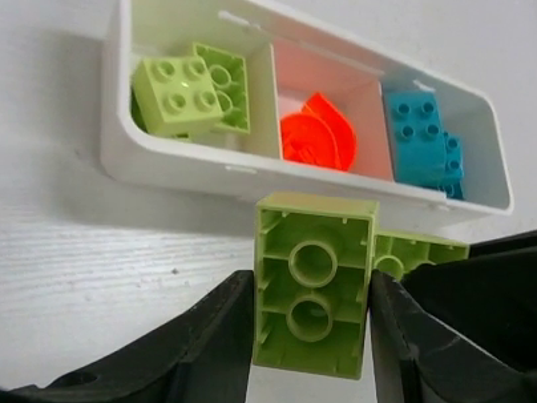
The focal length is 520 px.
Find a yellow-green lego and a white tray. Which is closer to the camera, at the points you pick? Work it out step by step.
Yellow-green lego: pixel (313, 238), depth: about 13.9 cm
White tray: pixel (173, 5), depth: about 25.6 cm
Comparison: 13.9 < 25.6
Closer: yellow-green lego
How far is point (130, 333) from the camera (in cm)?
24.2
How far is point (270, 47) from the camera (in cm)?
29.1
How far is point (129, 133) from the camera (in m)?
0.202
